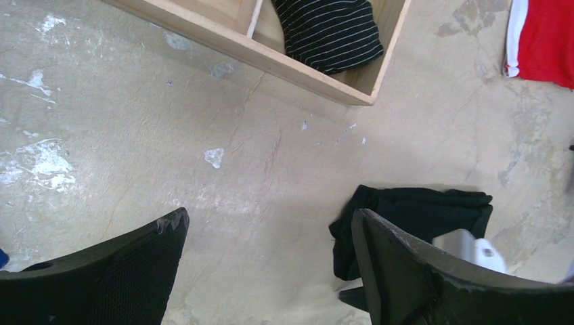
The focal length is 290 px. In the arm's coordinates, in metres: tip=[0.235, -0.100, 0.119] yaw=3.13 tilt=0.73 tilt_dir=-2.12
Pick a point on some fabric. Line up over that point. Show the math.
Fabric: at (539, 60)
Where the gripper would land: (227, 168)
Offset right in the picture ≈ 0.405 m
Offset up in the picture ≈ 0.110 m
Picture right, in the arm's axes = (cos(yaw), sin(yaw)) = (cos(3.13), sin(3.13)) = (-1.000, 0.012)
Picture up, in the arm's axes = (-sin(yaw), cos(yaw)) = (-0.012, -1.000)
Move = offset right × picture right + offset up × picture up = 0.405 × (-1.000, 0.012) + 0.110 × (-0.012, -1.000) = (-0.406, -0.105) m
New position = tip + move = (0.235, -0.100) + (-0.406, -0.105) = (-0.171, -0.205) m
Distance to move = √((-0.406)² + (-0.105)²) = 0.419 m
Already lined up (within 0.02 m)? 0.419 ≥ 0.02, so no
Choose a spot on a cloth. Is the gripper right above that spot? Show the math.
Cloth: at (329, 27)
Where the gripper would land: (227, 168)
Offset right in the picture ≈ 0.066 m
Offset up in the picture ≈ 0.108 m
Picture right, in the arm's axes = (cos(yaw), sin(yaw)) = (cos(3.13), sin(3.13)) = (-1.000, 0.012)
Picture up, in the arm's axes = (-sin(yaw), cos(yaw)) = (-0.012, -1.000)
Move = offset right × picture right + offset up × picture up = 0.066 × (-1.000, 0.012) + 0.108 × (-0.012, -1.000) = (-0.067, -0.107) m
New position = tip + move = (0.235, -0.100) + (-0.067, -0.107) = (0.168, -0.207) m
Distance to move = √((-0.067)² + (-0.107)²) = 0.126 m
Lined up (within 0.02 m)? 0.126 ≥ 0.02, so no
